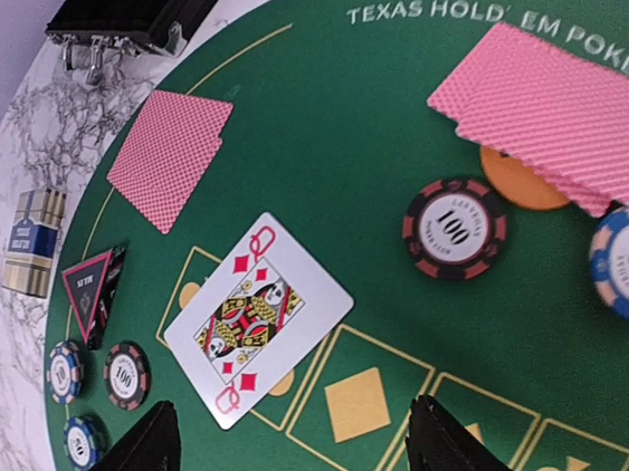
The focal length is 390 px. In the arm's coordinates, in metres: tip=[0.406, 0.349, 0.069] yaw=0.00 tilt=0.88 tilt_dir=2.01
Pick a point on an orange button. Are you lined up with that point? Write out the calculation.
Orange button: at (518, 180)
Spot straight below the gripper: (360, 396)
Offset right in the image ≈ 0.071 m
Offset up in the image ≈ 0.077 m
Image right, in the arm's axes = (cos(yaw), sin(yaw)) = (cos(0.00), sin(0.00)) = (1.000, 0.000)
Image up, in the arm's axes = (-sin(yaw), cos(yaw)) = (0.000, 1.000)
Move = offset right × image right + offset up × image up = 0.071 × (1.000, 0.000) + 0.077 × (0.000, 1.000) = (0.071, 0.077) m
New position = tip + move = (0.406, 0.349) + (0.071, 0.077) = (0.477, 0.426) m
Distance to move = √(0.071² + 0.077²) = 0.105 m
Lined up (within 0.02 m)? 0.105 ≥ 0.02, so no
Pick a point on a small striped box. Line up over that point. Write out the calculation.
Small striped box: at (32, 241)
Spot straight below the gripper: (360, 396)
Offset right in the image ≈ -0.254 m
Offset up in the image ≈ 0.094 m
Image right, in the arm's axes = (cos(yaw), sin(yaw)) = (cos(0.00), sin(0.00)) = (1.000, 0.000)
Image up, in the arm's axes = (-sin(yaw), cos(yaw)) = (0.000, 1.000)
Move = offset right × image right + offset up × image up = -0.254 × (1.000, 0.000) + 0.094 × (0.000, 1.000) = (-0.254, 0.094) m
New position = tip + move = (0.406, 0.349) + (-0.254, 0.094) = (0.152, 0.443) m
Distance to move = √((-0.254)² + 0.094²) = 0.271 m
Lined up to begin with (within 0.02 m)? 0.271 ≥ 0.02, so no
